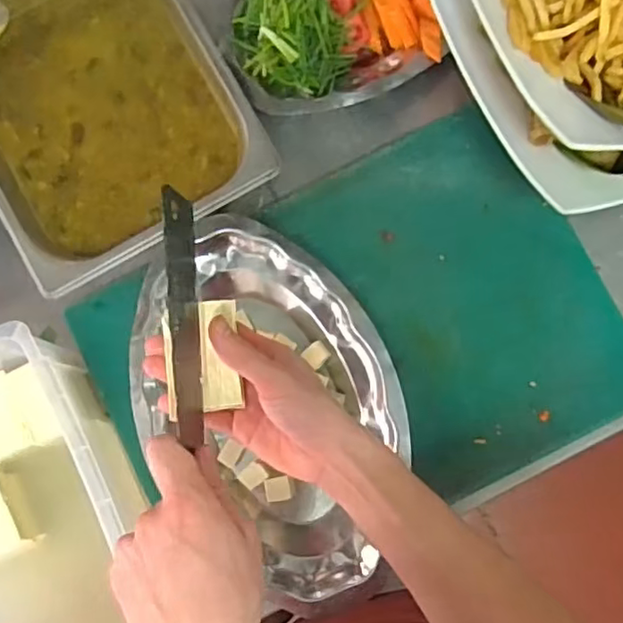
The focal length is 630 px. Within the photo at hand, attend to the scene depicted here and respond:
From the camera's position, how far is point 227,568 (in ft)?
1.103

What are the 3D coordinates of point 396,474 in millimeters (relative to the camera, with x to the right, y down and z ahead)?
(62, 119, 441)

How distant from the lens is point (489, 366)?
646mm

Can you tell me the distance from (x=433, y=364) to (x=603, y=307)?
188mm

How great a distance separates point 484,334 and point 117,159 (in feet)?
1.455

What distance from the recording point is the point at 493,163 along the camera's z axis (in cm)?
69.2

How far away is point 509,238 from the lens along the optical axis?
2.190 feet

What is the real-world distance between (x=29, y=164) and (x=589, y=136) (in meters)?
0.580

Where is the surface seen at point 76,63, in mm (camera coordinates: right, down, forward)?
(-259, -272, 750)

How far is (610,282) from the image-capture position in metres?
0.692

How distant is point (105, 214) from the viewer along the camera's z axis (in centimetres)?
72.0

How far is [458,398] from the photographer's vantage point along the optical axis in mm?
646

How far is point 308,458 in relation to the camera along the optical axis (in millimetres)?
456

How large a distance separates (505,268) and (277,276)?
239mm

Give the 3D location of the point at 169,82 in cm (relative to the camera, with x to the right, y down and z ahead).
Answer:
(-15.4, -24.7, 73.3)

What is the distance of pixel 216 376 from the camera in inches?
17.77

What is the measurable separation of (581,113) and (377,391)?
310 millimetres
